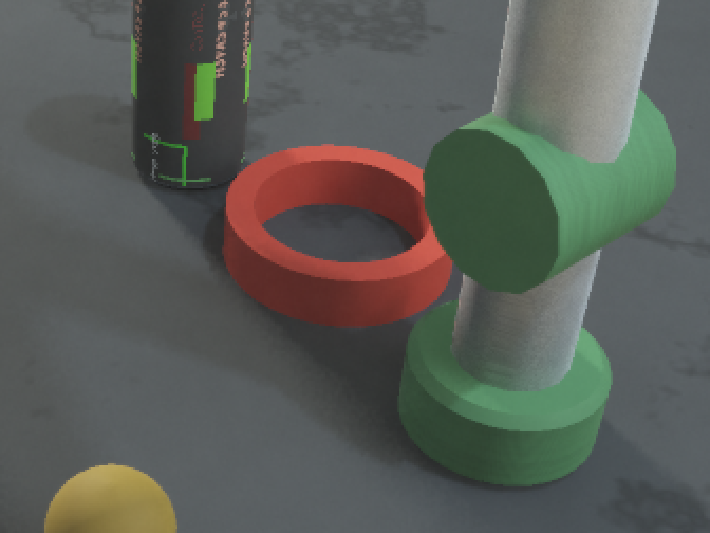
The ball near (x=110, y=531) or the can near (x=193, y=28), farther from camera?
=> can
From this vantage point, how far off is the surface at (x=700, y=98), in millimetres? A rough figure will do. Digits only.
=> 760
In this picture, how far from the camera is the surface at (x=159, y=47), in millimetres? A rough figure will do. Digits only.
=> 599
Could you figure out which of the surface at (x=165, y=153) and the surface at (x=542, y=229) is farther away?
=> surface at (x=165, y=153)
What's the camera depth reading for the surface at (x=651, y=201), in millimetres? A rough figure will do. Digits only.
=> 475
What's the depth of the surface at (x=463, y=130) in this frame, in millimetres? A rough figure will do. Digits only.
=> 453
